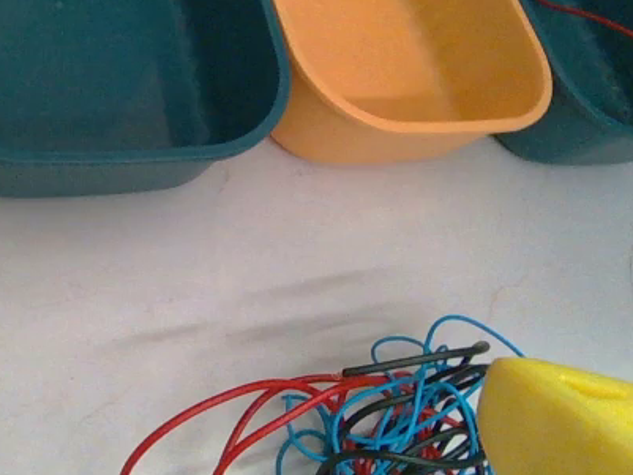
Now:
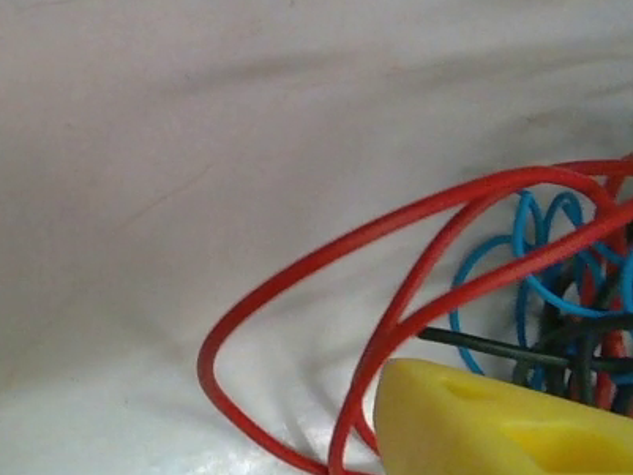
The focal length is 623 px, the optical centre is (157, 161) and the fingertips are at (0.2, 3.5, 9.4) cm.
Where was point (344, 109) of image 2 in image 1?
[202, 355]
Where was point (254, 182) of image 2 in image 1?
[153, 397]
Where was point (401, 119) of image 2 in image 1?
[236, 360]
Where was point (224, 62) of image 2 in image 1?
[135, 332]
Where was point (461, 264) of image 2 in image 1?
[279, 447]
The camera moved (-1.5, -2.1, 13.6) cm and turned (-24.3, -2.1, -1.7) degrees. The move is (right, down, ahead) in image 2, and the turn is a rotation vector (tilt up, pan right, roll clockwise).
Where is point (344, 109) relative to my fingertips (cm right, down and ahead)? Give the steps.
Same point in image 1: (202, 355)
Lens distortion: small
Corrected for the turn = (202, 355) rotated by (24.3, 2.1, 1.7) degrees = (221, 86)
Disparity in x = 221 - 344 = -123 px
Pixels from centre = 221 - 157 = 64 px
Depth = (focal length * move right - pixels from centre * move ahead) / disparity = (623 * (-1.5) - 64 * 13.6) / (-123) = (-934.5 - 870.4) / (-123) = -1804.9 / (-123) = 14.7 cm
Right of the camera = (x - centre x) * depth / focal length = (344 - 157) * 14.7 / 623 = 4.4 cm
Down from the camera = (y - centre y) * depth / focal length = (109 - 161) * 14.7 / 623 = -1.2 cm
From the fingertips = (right, down, depth) - fingertips = (4.4, -1.2, 14.7) - (0.2, 3.5, 9.4) = (4.2, -4.7, 5.3) cm
Between the fingers? no
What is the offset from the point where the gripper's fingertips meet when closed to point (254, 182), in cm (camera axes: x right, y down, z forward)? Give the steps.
Same point in image 1: (153, 397)
Lens distortion: small
Corrected for the turn = (153, 397) rotated by (24.3, 2.1, 1.7) degrees = (173, 122)
Disparity in x = 173 - 254 = -81 px
Pixels from centre = 173 - 157 = 16 px
Depth = (focal length * move right - pixels from centre * move ahead) / disparity = (623 * (-1.5) - 16 * 13.6) / (-81) = (-934.5 - 217.6) / (-81) = -1152.1 / (-81) = 14.2 cm
Right of the camera = (x - centre x) * depth / focal length = (254 - 157) * 14.2 / 623 = 2.2 cm
Down from the camera = (y - centre y) * depth / focal length = (182 - 161) * 14.2 / 623 = 0.5 cm
From the fingertips = (right, down, depth) - fingertips = (2.2, 0.5, 14.2) - (0.2, 3.5, 9.4) = (2.0, -3.0, 4.8) cm
Between the fingers? no
